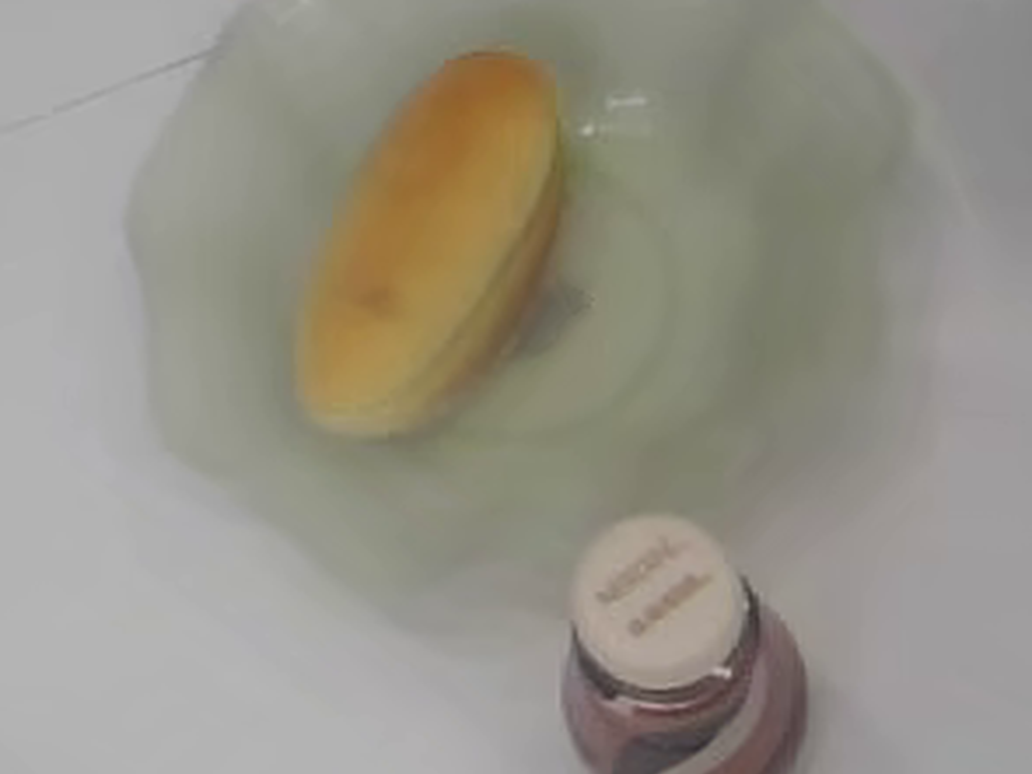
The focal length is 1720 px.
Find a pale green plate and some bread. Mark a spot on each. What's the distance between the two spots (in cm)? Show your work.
Pale green plate: at (739, 127), depth ≈ 50.1 cm
Bread: at (435, 250), depth ≈ 47.0 cm
Difference across the image ≈ 9.9 cm
Depth difference = 50.1 − 47.0 = 3.1 cm
Distance = √(difference across the image² + depth difference²) = √(9.9² + 3.1²) = 10.4 cm
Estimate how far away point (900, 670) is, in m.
0.468
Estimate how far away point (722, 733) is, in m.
0.368
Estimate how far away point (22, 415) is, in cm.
56.7
